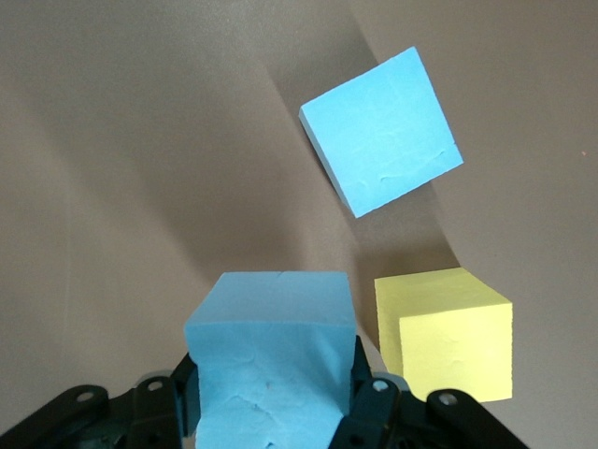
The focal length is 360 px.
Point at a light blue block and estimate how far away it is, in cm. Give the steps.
Pixel: (378, 131)
Endpoints: (355, 78), (411, 189)
Size in the image = √((411 - 355)² + (189 - 78)²) = 124 px
Actual size ≈ 6.0 cm
Depth = focal length × actual size / size in the image = 360 × 6.0 / 124 = 17.4 cm
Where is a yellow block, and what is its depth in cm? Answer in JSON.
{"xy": [445, 325], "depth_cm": 19.4}
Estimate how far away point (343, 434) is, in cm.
8.6
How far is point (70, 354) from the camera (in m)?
0.259
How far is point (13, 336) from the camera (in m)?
0.254
